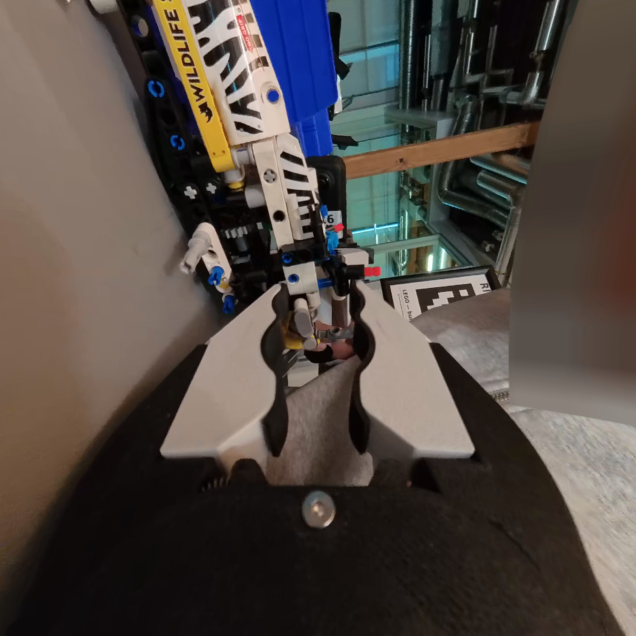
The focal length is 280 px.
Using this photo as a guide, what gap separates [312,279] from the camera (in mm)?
143

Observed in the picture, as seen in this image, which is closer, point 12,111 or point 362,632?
point 362,632

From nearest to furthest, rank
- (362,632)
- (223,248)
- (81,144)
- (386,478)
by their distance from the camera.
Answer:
1. (362,632)
2. (386,478)
3. (81,144)
4. (223,248)

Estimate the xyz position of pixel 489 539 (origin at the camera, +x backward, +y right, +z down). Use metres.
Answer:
(-0.046, 0.029, 0.037)

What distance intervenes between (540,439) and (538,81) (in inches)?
128.02

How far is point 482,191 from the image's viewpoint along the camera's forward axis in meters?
3.272

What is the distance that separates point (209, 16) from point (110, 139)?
0.053 meters

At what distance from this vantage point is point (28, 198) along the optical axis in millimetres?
64

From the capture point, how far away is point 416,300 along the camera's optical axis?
0.762 m

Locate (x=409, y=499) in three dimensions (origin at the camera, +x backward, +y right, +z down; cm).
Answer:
(-5.1, 1.7, 3.3)

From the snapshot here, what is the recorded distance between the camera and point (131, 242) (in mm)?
95

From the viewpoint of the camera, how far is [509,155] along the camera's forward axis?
2536 mm

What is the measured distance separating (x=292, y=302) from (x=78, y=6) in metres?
0.124

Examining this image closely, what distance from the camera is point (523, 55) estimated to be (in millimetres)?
2877

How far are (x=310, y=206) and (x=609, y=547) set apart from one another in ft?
0.700

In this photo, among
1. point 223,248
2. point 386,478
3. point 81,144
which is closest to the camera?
point 386,478

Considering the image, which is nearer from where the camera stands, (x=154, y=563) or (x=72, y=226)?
(x=154, y=563)

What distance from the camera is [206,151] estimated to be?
0.114 m

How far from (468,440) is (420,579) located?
32 mm

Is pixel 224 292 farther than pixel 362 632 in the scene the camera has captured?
Yes

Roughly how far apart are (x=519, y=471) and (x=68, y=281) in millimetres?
113

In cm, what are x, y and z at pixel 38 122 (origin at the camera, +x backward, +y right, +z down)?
(-6.9, -6.8, -4.7)

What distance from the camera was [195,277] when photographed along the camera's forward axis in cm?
13.4
